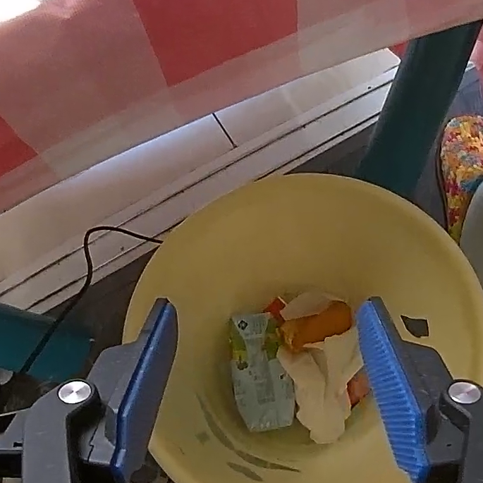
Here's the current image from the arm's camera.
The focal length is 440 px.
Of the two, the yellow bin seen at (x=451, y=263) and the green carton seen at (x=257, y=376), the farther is the green carton.
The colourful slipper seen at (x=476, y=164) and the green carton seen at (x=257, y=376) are 338 millimeters apart.
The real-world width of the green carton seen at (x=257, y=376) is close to 53 millimeters.
